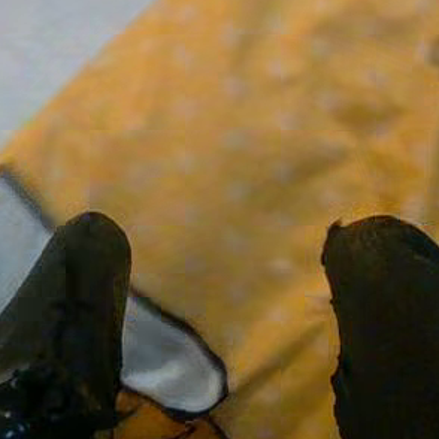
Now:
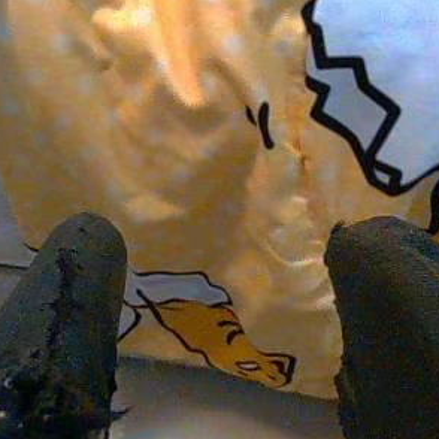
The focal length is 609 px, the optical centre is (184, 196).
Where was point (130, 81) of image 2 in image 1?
hidden
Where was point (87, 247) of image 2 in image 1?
on the gripper
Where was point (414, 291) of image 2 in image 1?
on the gripper
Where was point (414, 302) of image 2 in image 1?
on the gripper
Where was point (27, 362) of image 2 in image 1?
on the gripper
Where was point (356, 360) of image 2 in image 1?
on the gripper
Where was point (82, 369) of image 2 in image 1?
on the gripper
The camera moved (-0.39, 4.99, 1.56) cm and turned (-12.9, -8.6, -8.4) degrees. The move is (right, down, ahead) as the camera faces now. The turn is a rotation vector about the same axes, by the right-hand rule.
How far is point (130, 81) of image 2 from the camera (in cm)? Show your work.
Same point in image 1: hidden, so can't triangulate
Depth ≈ 33.0 cm
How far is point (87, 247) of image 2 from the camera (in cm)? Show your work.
Same point in image 1: it moves with the camera, so can't triangulate
Depth ≈ 9.0 cm
